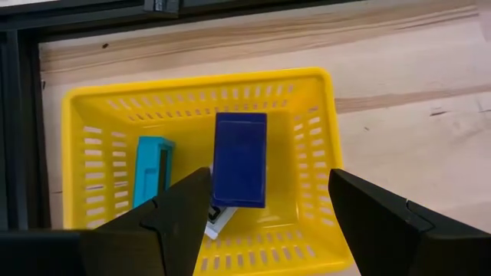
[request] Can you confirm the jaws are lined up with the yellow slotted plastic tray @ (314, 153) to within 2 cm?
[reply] No
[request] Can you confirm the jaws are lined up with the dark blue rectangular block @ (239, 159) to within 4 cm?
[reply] Yes
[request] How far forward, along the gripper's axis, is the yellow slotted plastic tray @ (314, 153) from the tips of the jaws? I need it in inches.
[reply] 2.1 in
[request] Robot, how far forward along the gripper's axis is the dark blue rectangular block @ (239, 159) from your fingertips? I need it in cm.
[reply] 4.4 cm
